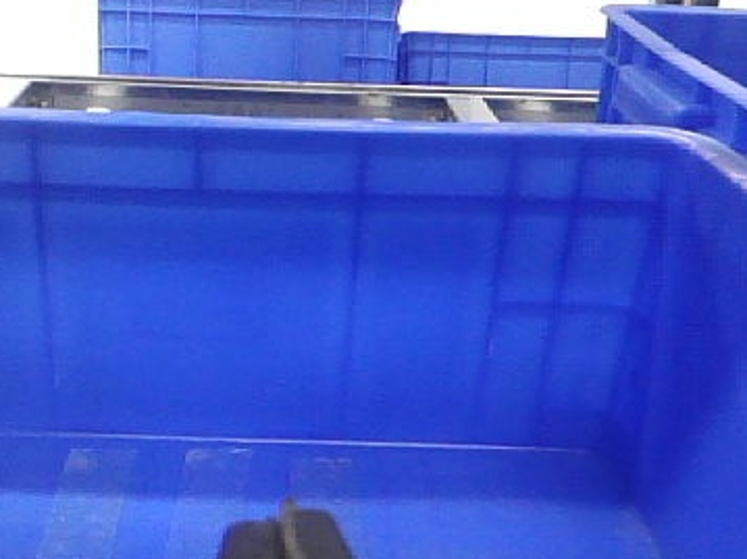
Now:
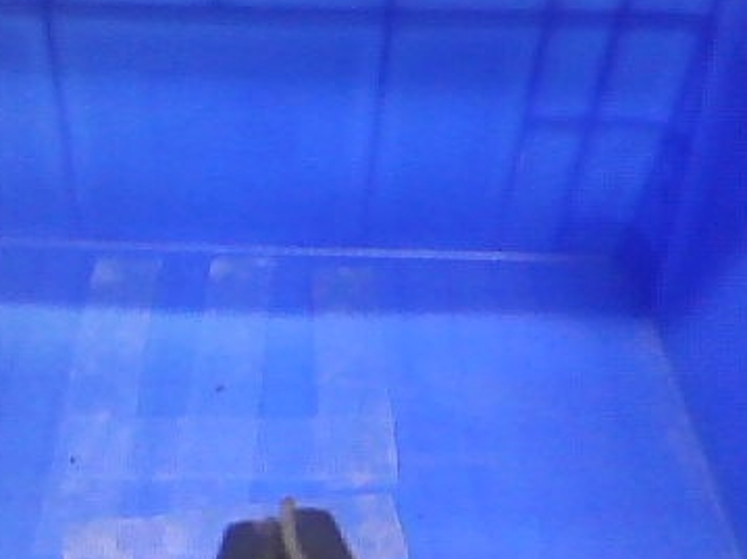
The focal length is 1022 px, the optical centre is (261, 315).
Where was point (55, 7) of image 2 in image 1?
[44, 192]
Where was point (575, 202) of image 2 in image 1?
[549, 389]
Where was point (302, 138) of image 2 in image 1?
[279, 320]
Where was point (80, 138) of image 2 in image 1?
[61, 320]
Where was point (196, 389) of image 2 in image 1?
out of view
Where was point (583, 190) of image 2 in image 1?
[555, 376]
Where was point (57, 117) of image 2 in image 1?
[40, 299]
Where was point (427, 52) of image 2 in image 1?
[396, 236]
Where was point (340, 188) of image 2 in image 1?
[316, 373]
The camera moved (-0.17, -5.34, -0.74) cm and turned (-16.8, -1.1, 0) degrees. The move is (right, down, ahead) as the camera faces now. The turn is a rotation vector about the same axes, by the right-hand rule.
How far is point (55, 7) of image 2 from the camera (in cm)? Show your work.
In image 1: (44, 192)
Lens distortion: small
Corrected for the turn = (44, 192) rotated by (16.8, 1.1, 0) degrees = (47, -132)
Parallax in y = -132 − 7 = -139 px
Pixels from centre = -132 − 315 = -447 px
Depth = (focal length × move down − pixels from centre × move ahead) ÷ parallax = (1022 × (-5.34) − (-447) × (-0.74)) ÷ (-139) = (-5457.48 − 330.78) ÷ (-139) = -5788.26 ÷ (-139) = 41.6 cm
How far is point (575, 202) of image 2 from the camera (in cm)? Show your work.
In image 1: (549, 389)
Lens distortion: small
Corrected for the turn = (549, 389) rotated by (16.8, 1.1, 0) degrees = (577, 85)
Parallax in y = 85 − 202 = -117 px
Pixels from centre = 85 − 315 = -230 px
Depth = (focal length × move down − pixels from centre × move ahead) ÷ parallax = (1022 × (-5.34) − (-230) × (-0.74)) ÷ (-117) = (-5457.48 − 170.2) ÷ (-117) = -5627.68 ÷ (-117) = 48.1 cm
